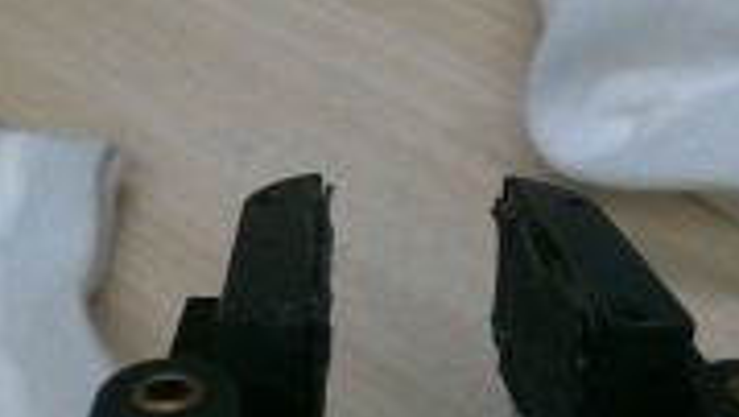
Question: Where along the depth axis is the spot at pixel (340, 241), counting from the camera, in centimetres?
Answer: 15.7 cm

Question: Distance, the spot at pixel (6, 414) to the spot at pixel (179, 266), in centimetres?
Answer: 3.7 cm

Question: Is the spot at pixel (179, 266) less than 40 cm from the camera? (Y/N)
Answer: Y

